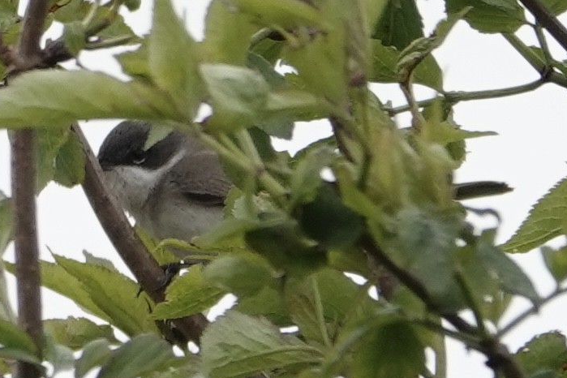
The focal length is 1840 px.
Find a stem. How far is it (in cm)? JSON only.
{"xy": [470, 96], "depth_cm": 61.1}
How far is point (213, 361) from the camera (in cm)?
54.1
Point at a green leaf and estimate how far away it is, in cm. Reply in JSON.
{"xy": [66, 101], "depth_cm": 49.8}
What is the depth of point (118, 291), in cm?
60.1
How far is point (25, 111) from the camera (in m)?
0.499
